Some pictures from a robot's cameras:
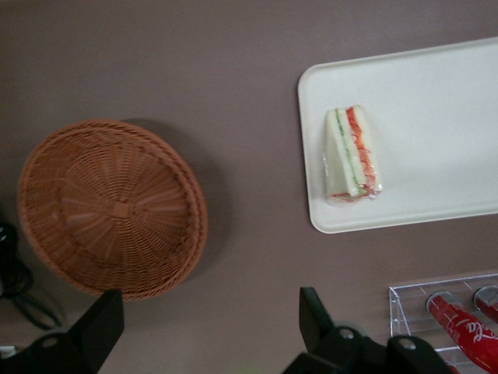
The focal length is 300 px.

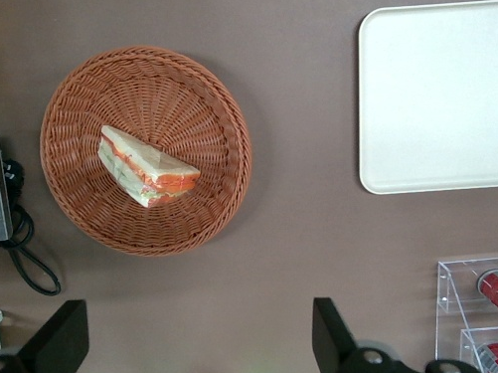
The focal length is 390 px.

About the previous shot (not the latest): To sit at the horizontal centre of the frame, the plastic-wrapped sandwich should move left.
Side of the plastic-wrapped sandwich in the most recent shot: left.
